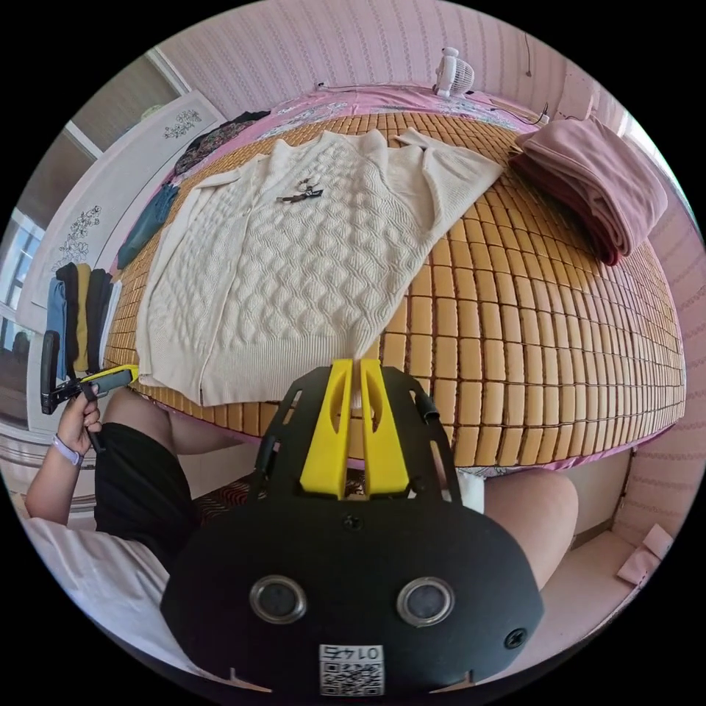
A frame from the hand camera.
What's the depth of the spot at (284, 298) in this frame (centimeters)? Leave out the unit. 20.7
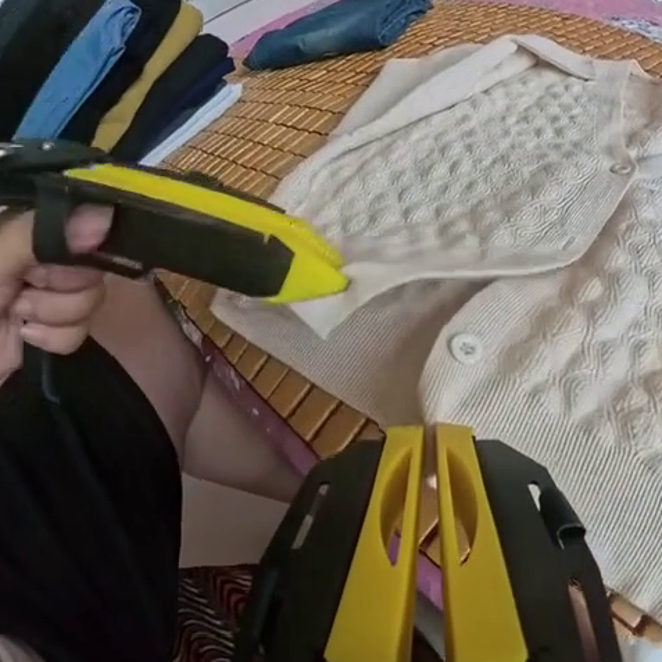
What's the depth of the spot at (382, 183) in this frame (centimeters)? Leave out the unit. 32.3
